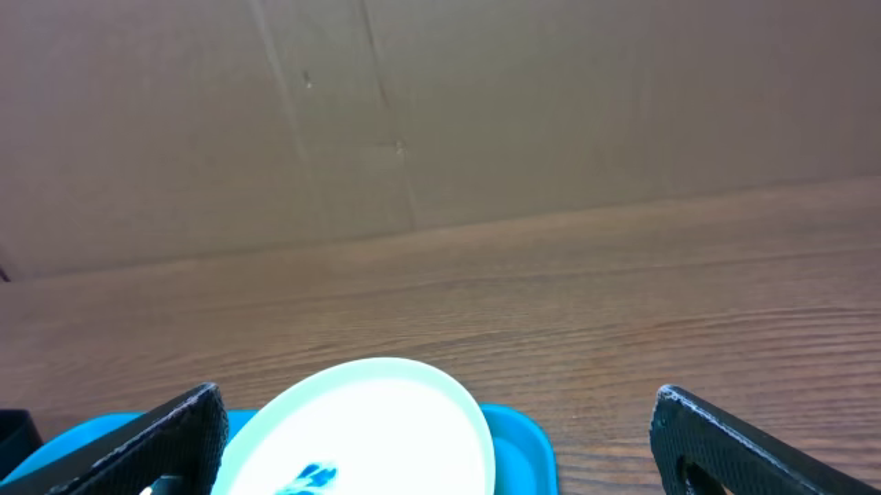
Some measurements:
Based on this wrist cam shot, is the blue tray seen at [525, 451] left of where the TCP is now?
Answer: No
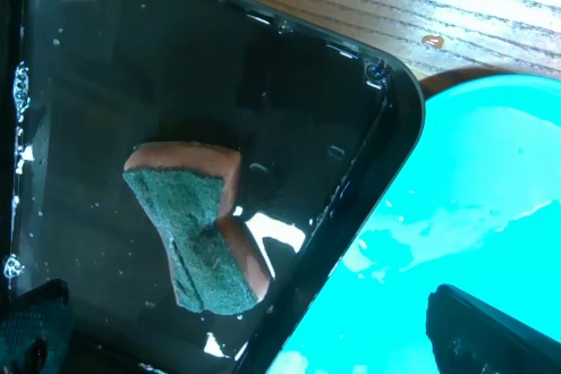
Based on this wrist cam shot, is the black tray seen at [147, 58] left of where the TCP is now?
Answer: Yes
